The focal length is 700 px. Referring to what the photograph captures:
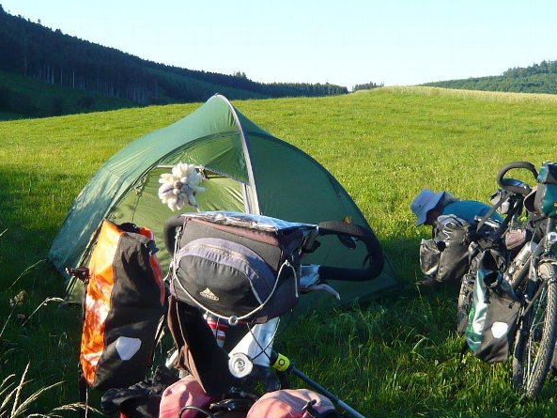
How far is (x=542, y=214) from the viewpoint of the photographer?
5281mm

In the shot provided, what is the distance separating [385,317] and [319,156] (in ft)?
47.1

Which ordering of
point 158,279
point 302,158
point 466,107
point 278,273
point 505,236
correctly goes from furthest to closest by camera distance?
point 466,107 > point 302,158 > point 505,236 > point 158,279 > point 278,273

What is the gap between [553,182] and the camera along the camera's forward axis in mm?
5179

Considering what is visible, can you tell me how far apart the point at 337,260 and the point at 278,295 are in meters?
4.74

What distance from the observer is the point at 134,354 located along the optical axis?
3.35 meters

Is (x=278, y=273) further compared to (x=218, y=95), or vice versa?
(x=218, y=95)

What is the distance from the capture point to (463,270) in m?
6.89

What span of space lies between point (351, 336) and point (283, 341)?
588 millimetres

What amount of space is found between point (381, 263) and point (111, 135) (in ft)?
86.1

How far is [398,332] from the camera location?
6096mm

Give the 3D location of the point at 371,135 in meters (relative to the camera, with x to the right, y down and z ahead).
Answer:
(3.58, -2.82, 26.92)

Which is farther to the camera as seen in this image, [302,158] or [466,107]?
[466,107]

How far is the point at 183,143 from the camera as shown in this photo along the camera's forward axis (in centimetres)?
732

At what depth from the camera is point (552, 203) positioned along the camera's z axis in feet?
16.9

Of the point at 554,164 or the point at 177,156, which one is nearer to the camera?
the point at 554,164

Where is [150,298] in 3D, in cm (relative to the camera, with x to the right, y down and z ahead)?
(-60, 42, 330)

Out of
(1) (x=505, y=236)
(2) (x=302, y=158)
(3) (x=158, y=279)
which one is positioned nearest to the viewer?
(3) (x=158, y=279)

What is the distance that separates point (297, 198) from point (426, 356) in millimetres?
2312

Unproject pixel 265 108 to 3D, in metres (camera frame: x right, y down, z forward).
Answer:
(-0.71, -5.45, 37.97)

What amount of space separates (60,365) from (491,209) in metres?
3.82

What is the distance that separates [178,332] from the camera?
263 centimetres

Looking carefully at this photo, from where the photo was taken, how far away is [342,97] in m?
46.6
